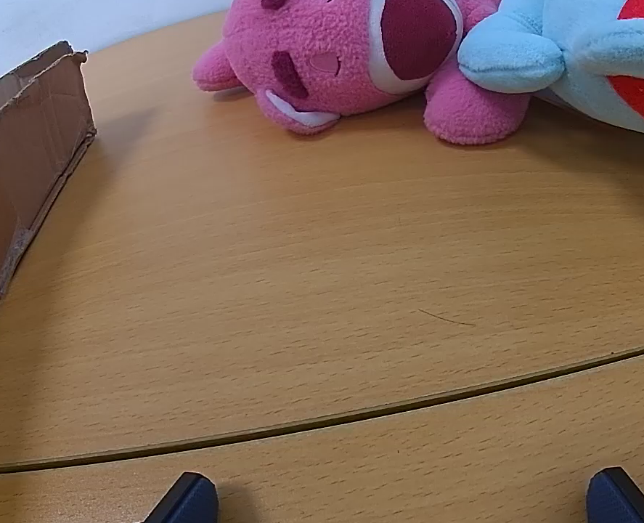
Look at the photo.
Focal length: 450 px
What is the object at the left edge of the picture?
A brown cardboard box
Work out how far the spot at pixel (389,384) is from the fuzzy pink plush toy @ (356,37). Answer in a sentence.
A string stretched from the spot at pixel (389,384) to the fuzzy pink plush toy @ (356,37) would measure 7.3 inches.
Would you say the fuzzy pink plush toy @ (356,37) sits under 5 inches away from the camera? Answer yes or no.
no
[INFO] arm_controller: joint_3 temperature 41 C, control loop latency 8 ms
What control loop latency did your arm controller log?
The logged control loop latency was 8 ms.
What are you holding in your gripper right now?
Nothing
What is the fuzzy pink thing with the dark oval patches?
It is a plush toy lying on its side.
